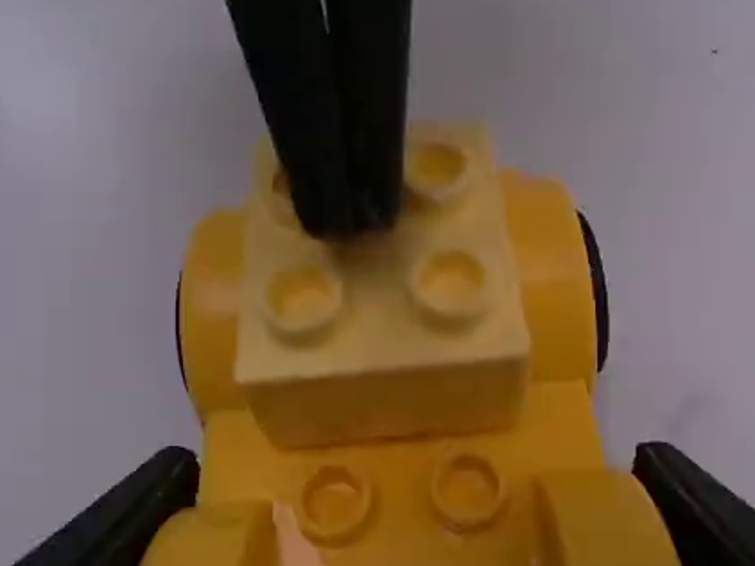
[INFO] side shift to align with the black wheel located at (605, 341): right: 28 millimeters
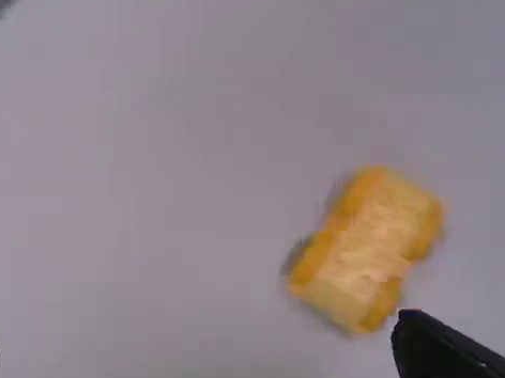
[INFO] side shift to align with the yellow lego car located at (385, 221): right: 108 millimeters
